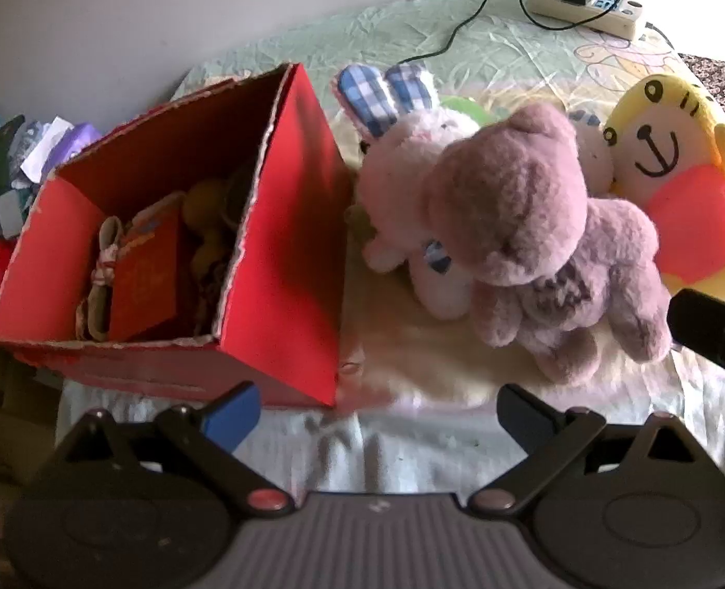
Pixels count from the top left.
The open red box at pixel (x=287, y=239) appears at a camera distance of 0.195 m.
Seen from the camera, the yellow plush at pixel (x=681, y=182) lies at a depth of 0.168 m.
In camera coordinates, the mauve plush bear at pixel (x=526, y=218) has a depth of 0.114 m.
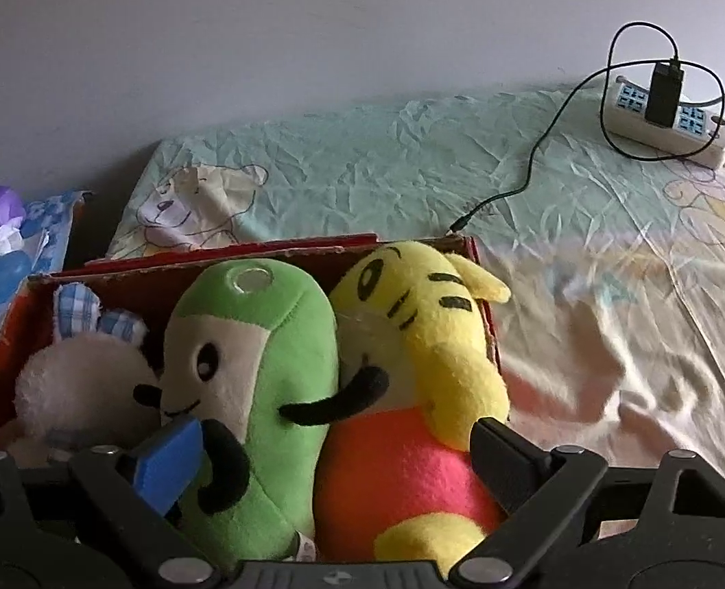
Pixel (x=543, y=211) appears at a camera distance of 0.467 m.
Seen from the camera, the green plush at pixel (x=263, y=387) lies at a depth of 0.176 m.
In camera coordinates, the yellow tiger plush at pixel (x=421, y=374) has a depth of 0.201 m.
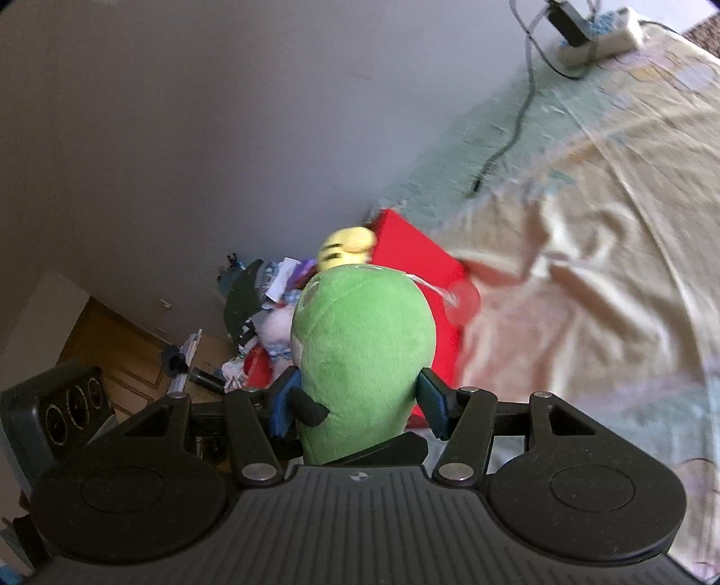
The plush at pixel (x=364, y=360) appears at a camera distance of 0.122 m.
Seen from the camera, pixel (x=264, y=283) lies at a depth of 0.953 m.
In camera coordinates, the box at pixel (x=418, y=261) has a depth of 0.339 m.
